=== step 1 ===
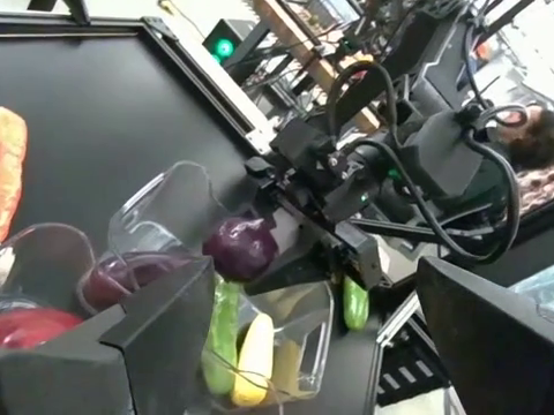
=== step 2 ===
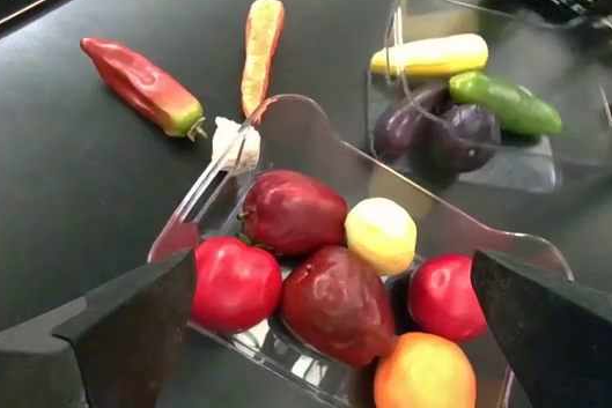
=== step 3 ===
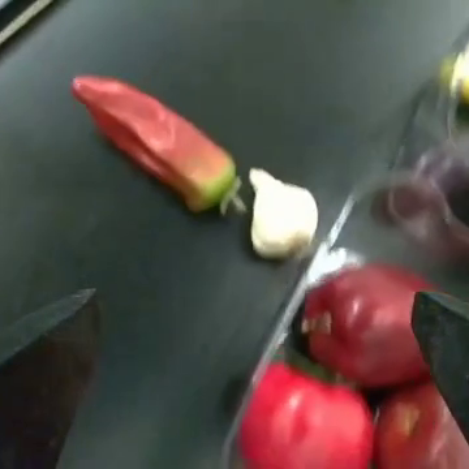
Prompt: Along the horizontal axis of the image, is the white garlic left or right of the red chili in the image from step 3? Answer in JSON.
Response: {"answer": "right"}

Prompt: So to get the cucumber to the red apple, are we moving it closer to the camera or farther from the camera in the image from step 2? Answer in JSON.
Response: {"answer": "closer"}

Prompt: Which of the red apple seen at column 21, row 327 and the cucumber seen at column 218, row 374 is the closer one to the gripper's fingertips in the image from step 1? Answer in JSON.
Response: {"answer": "red apple"}

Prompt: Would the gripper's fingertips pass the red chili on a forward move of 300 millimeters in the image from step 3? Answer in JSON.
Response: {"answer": true}

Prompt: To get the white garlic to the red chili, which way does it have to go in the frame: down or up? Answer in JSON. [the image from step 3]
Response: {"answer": "up"}

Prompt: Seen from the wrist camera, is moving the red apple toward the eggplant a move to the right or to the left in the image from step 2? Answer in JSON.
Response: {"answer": "right"}

